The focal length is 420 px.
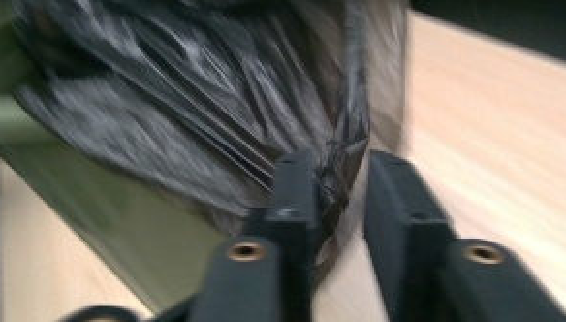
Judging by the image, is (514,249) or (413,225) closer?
(413,225)

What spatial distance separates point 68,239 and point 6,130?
0.24 meters

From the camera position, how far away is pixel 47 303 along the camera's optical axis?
33.5 cm

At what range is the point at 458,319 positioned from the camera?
0.06m

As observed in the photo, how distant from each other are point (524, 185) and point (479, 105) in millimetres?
119

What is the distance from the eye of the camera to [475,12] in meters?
1.57

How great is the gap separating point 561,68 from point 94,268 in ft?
1.69

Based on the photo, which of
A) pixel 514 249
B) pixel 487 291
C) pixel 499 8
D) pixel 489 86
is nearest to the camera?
pixel 487 291

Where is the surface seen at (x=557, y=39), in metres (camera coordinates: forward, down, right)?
(1.473, -0.439, 0.993)

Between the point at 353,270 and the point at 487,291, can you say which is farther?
the point at 353,270

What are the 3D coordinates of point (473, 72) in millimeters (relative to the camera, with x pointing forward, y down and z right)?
(475, -102, 220)

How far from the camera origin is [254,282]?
6.3cm

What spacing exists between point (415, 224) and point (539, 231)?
0.941 feet

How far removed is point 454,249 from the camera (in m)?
0.07

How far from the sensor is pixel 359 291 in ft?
0.97

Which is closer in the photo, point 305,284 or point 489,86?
point 305,284

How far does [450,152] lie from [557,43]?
4.748 ft

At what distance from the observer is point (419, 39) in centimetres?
55.3

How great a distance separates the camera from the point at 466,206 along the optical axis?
33.2 cm

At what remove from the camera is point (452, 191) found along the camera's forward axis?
34.7 cm

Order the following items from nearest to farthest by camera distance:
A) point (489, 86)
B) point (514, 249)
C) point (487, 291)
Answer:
point (487, 291)
point (514, 249)
point (489, 86)

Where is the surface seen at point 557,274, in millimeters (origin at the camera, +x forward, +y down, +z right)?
(276, 76, 184)

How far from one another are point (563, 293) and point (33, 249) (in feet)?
1.38
